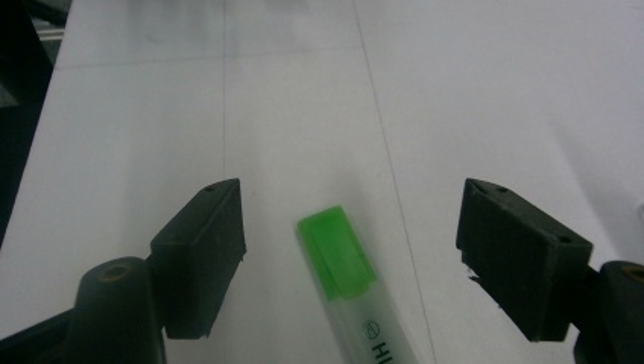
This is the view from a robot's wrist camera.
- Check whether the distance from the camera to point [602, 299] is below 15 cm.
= yes
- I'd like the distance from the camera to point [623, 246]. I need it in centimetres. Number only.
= 16.7
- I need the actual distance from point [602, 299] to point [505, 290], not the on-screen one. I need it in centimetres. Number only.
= 2.1
